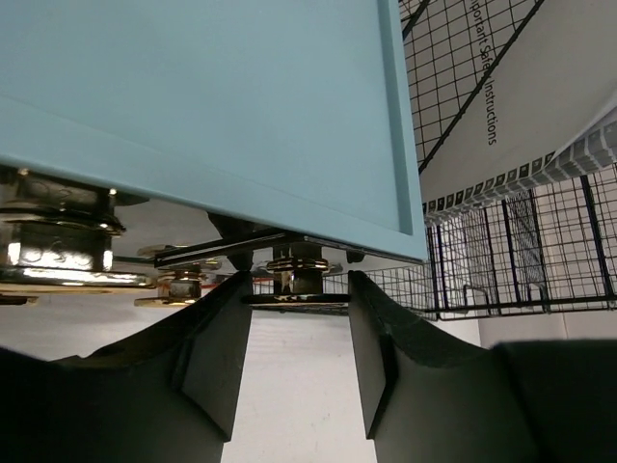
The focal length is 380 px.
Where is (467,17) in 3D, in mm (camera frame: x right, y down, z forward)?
(118, -165, 282)

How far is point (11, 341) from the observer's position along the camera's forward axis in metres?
0.158

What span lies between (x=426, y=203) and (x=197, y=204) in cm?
23.6

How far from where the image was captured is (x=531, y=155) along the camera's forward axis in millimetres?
219

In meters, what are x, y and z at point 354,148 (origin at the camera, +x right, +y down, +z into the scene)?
(0.014, -0.028, 0.121)

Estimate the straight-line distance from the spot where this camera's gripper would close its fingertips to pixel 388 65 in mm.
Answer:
96

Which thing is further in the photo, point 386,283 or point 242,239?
point 386,283

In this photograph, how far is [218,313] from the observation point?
0.331 ft

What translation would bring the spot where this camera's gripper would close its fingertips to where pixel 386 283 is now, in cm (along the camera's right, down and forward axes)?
(9.2, 3.7, 28.5)

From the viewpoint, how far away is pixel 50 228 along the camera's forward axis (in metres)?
0.068

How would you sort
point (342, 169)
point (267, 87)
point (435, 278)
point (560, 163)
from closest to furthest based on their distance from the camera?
point (267, 87), point (342, 169), point (560, 163), point (435, 278)

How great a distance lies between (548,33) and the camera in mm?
232

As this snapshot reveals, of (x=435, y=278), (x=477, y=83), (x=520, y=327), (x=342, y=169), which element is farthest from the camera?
(x=520, y=327)

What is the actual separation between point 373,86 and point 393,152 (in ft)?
0.086

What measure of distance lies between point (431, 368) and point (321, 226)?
5.4cm

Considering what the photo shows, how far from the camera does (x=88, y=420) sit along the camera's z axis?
49 millimetres

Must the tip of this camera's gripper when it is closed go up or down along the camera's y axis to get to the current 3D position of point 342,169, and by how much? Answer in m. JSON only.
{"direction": "up", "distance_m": 0.036}

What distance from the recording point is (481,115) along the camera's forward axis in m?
0.256

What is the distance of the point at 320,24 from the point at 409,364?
0.105 m

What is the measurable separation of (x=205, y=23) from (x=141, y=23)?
0.053 feet

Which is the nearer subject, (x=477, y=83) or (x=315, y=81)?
(x=315, y=81)

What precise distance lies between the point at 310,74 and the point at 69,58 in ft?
0.217

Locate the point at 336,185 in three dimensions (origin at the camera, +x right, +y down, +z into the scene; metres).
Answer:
(0.007, -0.015, 0.107)

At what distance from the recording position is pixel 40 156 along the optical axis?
0.159 ft

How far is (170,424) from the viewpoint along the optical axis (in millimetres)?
68

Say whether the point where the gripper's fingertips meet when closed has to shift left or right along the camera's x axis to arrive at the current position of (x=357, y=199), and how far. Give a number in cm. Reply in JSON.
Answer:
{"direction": "right", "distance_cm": 2.0}

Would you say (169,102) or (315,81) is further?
(315,81)
